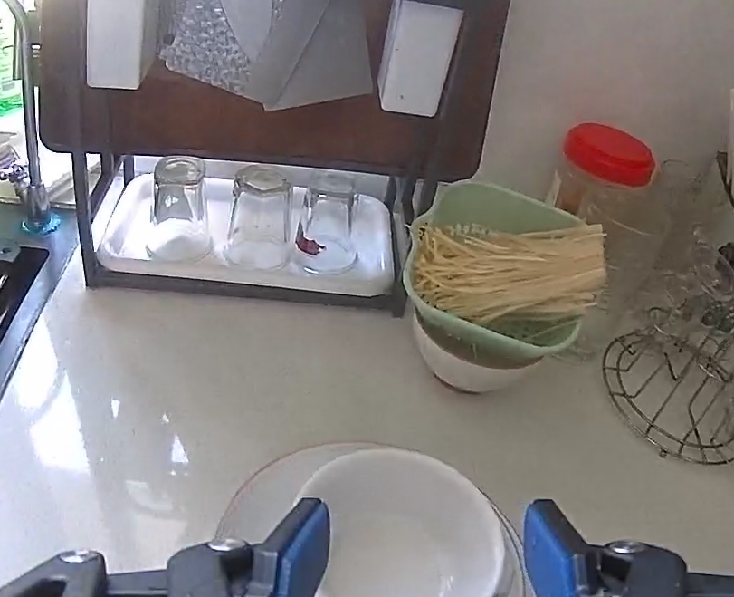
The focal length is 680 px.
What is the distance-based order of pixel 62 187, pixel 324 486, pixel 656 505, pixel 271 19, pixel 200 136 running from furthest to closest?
pixel 62 187, pixel 200 136, pixel 656 505, pixel 271 19, pixel 324 486

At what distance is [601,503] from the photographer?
0.49m

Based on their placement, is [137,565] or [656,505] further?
[656,505]

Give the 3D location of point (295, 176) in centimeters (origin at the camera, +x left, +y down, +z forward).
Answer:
(6.6, -11.2, 61.4)

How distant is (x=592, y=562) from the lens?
0.10 meters

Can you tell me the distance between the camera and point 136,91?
0.55 metres

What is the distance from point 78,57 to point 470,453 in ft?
1.39

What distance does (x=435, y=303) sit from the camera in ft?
1.66

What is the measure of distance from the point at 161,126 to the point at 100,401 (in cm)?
24.5

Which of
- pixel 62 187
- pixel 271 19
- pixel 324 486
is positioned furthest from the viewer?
pixel 62 187

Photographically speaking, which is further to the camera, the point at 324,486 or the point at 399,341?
the point at 399,341

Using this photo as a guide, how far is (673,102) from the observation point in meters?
0.64

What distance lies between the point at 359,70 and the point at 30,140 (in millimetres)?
322

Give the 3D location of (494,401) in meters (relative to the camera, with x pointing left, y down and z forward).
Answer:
(-0.106, 0.086, 0.557)

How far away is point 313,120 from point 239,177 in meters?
0.09

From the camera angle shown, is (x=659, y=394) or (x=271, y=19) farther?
(x=659, y=394)

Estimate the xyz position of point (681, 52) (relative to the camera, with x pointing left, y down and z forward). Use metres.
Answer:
(-0.310, -0.255, 0.604)

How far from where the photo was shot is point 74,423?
46.9 centimetres

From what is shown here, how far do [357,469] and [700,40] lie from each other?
1.766 ft

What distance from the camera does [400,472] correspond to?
395 mm

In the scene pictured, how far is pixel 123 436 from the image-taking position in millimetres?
470

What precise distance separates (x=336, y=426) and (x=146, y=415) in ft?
0.48

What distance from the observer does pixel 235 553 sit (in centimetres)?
10.0
